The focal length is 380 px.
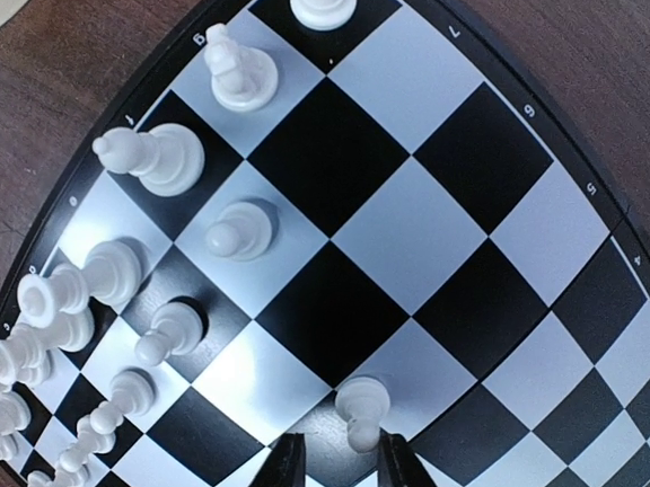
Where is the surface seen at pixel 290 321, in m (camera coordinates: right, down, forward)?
(-0.010, 0.022, 0.105)

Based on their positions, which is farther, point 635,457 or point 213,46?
point 635,457

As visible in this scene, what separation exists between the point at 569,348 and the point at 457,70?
94mm

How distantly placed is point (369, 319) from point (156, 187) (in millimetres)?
69

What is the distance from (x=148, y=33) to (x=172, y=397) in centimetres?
12.5

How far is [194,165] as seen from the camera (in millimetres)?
96

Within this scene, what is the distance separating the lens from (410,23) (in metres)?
0.094

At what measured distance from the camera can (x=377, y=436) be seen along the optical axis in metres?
0.090

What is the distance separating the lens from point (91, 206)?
10.3cm

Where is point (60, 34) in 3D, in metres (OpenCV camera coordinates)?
(-0.106, -0.084, 0.112)

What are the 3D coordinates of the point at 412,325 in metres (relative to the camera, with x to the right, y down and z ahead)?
(0.025, 0.023, 0.105)

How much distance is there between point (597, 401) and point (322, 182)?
0.125 meters

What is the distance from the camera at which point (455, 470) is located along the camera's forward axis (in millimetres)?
111

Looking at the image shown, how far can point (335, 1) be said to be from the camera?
0.284 feet

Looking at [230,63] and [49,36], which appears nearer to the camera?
[230,63]

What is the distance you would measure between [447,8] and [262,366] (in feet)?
0.388

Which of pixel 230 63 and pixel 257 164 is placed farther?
pixel 257 164

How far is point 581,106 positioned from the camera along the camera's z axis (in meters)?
0.110

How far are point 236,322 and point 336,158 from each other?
54 millimetres

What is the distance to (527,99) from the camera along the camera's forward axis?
95 mm

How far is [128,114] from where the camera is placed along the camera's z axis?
3.91 inches
